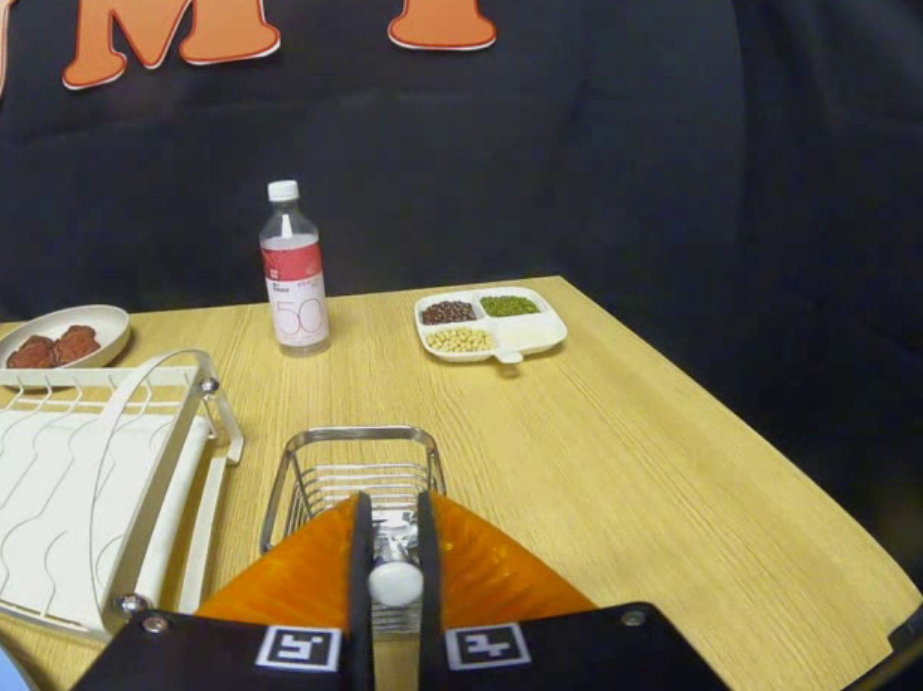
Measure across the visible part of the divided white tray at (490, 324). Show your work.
Real size ≈ 15.6 cm
Edge pixels: (415, 325), (565, 325)
Apparent size = 565 - 415 = 150 px
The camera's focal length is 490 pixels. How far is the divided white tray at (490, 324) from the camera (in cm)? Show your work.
Depth = focal length · real size / apparent size = 490 · 15.6 / 150 = 51.0 cm
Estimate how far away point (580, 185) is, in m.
0.687
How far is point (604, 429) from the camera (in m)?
0.335
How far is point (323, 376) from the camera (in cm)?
45.1
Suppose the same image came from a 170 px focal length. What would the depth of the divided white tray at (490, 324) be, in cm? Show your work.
Depth = focal length · real size / apparent size = 170 · 15.6 / 150 = 17.7 cm
